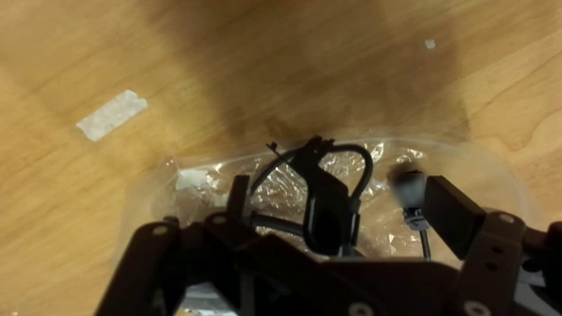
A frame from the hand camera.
Operator: To pick up the small white tape strip at (125,105), how wide is it across?
Robot: approximately 13 mm
Operator: Depth reading at the small white tape strip at (125,105)?
Robot: approximately 170 mm
